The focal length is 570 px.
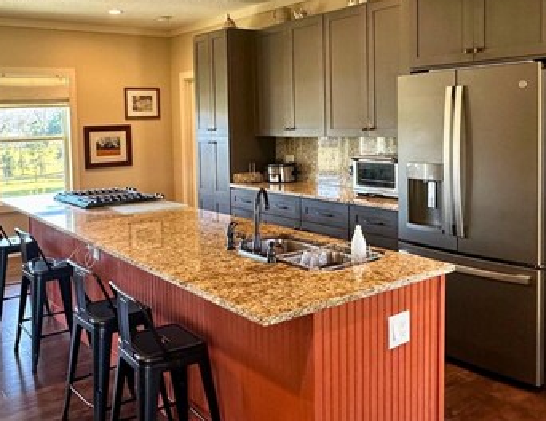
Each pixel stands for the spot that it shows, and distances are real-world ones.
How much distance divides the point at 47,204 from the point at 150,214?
1.00 m

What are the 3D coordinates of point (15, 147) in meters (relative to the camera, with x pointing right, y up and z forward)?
(-2.85, 0.69, 5.98)

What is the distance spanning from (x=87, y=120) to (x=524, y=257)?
4.93 metres

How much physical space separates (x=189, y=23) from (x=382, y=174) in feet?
11.2

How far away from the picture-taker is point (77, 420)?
2.89 meters

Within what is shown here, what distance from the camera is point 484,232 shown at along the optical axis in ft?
10.8

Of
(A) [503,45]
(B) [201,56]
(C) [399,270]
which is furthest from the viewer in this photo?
(B) [201,56]

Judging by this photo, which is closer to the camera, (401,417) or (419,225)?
(401,417)

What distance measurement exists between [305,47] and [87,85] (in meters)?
2.90

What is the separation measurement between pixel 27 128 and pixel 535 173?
5.11 m

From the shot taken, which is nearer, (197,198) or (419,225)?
(419,225)

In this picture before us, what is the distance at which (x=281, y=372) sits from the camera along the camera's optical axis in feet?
6.99

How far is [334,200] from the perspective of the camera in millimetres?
4338

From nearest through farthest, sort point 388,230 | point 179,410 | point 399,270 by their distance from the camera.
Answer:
point 399,270, point 179,410, point 388,230

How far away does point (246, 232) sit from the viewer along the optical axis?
2.98 m

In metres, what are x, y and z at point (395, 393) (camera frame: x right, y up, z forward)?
(0.46, -0.69, 2.31)

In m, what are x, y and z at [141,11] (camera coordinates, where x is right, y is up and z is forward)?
(-1.39, 2.10, 5.72)

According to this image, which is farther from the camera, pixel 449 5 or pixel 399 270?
pixel 449 5

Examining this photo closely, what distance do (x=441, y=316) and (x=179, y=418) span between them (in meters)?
1.27

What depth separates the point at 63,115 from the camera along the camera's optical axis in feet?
20.6

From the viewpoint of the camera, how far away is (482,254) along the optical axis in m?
3.33

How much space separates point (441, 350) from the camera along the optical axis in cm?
247

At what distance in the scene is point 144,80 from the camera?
6.83 metres
